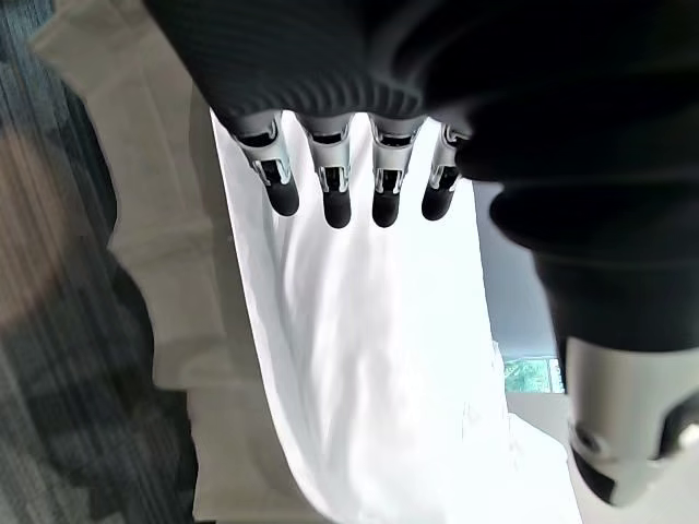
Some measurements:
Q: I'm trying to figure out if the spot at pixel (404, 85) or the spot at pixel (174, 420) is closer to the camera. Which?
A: spot at pixel (404, 85)
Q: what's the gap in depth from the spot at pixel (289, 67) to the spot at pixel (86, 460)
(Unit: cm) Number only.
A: 46.5
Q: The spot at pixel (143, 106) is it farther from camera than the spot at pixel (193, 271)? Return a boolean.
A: false
